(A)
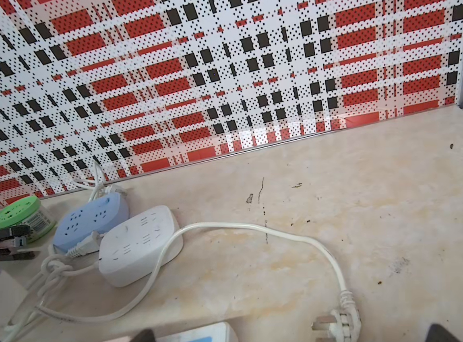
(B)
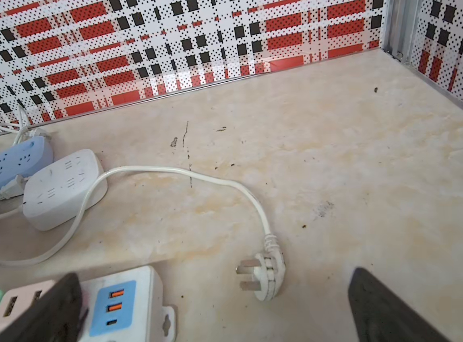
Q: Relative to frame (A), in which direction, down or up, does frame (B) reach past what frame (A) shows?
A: down
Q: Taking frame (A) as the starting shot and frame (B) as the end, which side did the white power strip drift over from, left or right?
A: right
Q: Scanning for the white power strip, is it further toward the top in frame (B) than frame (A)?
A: yes
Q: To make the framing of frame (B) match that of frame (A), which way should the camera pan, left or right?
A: left
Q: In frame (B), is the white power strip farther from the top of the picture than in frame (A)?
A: no
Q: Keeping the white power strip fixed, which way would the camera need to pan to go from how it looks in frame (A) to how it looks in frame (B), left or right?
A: right
